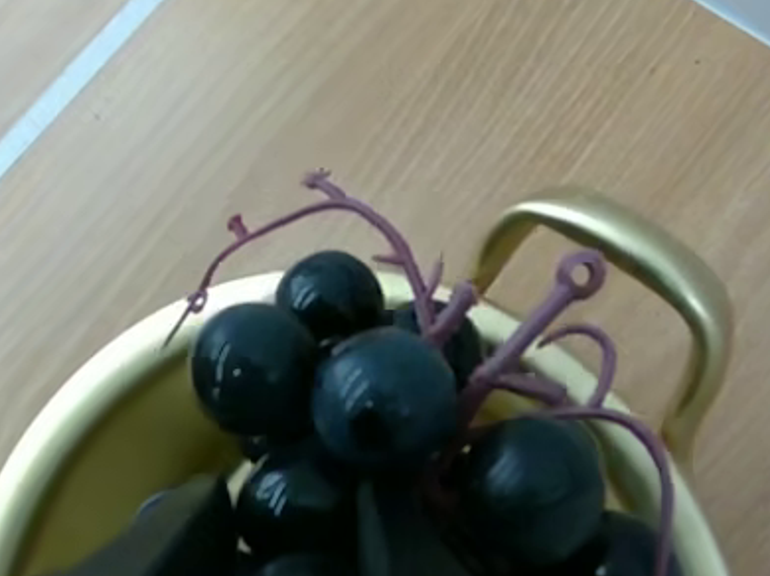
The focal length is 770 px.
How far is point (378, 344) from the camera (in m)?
0.11
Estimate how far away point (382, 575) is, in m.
0.08
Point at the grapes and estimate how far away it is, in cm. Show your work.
Pixel: (378, 401)
Edges: (312, 399), (457, 399)
Span in the image = 457 − 312 = 145 px
Actual span ≈ 2.1 cm
Distance = focal length × actual span / span in the image = 770 × 2.1 / 145 = 11.2 cm
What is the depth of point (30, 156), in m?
0.28
